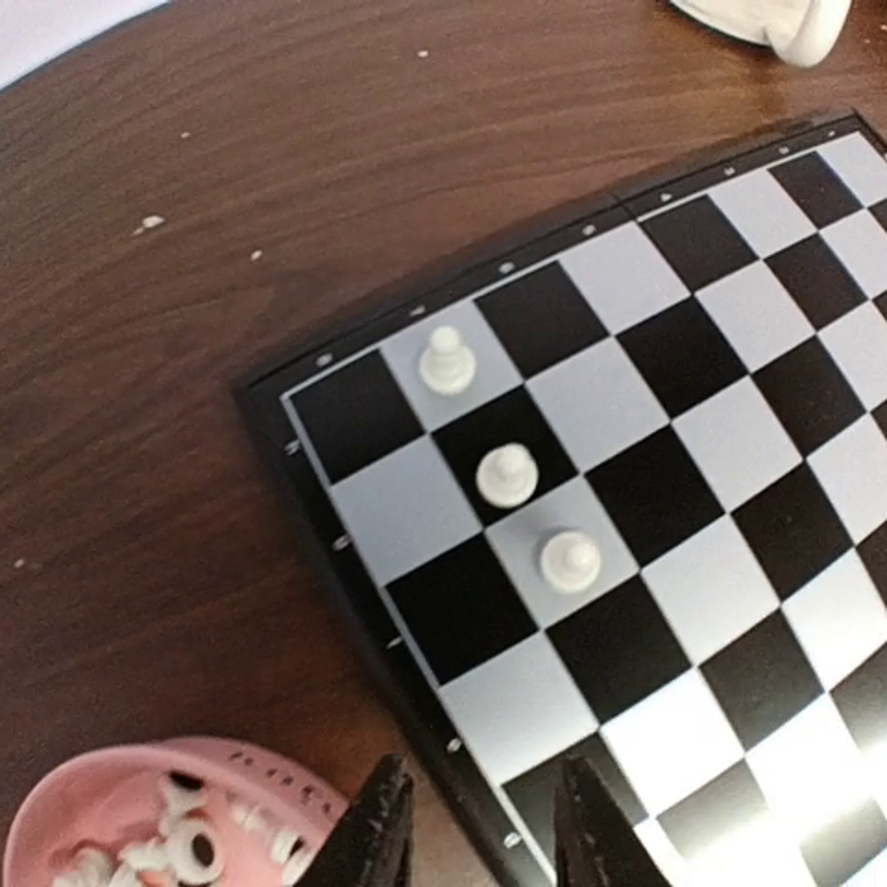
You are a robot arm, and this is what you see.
remaining stroke from the gripper tips to the white pawn @ [448, 361] (centimetres) = 10.7
remaining TCP advance to the board @ [767, 383] (centimetres) = 11.2
end effector lateral offset to the white pawn @ [448, 361] (centimetres; use signs: + is right) = -1.1
the board @ [767, 383] left or right of hand = right
